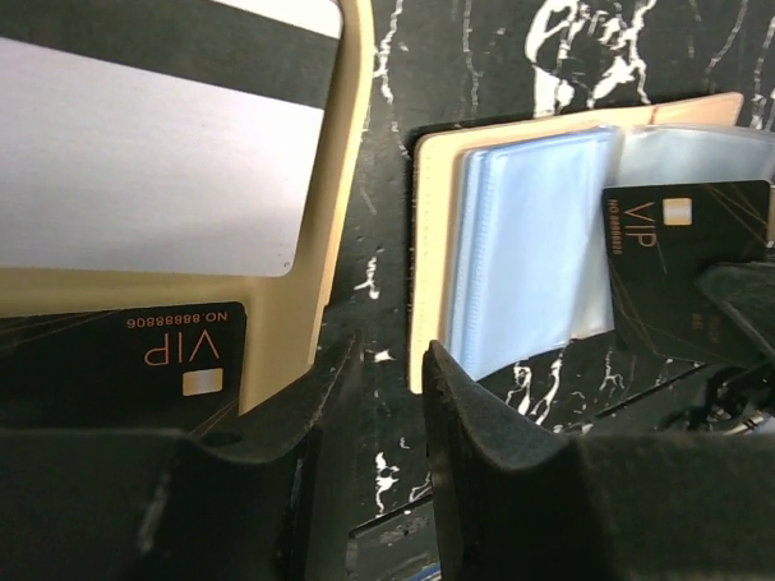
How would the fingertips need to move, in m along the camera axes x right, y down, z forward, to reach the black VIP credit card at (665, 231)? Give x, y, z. (0.102, -0.039, 0.036)
